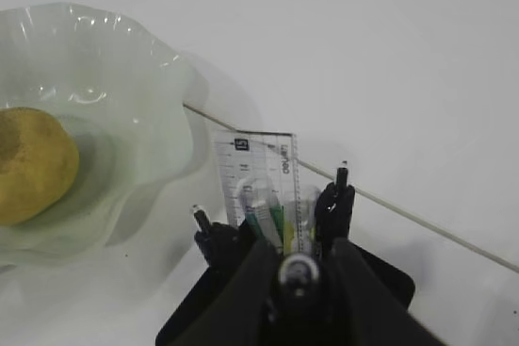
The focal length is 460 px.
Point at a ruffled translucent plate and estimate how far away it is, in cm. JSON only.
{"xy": [87, 65], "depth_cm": 35.5}
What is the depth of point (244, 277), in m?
0.10
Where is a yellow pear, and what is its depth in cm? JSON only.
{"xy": [39, 153], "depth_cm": 27.4}
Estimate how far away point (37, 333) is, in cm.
26.4
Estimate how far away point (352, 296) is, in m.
0.09
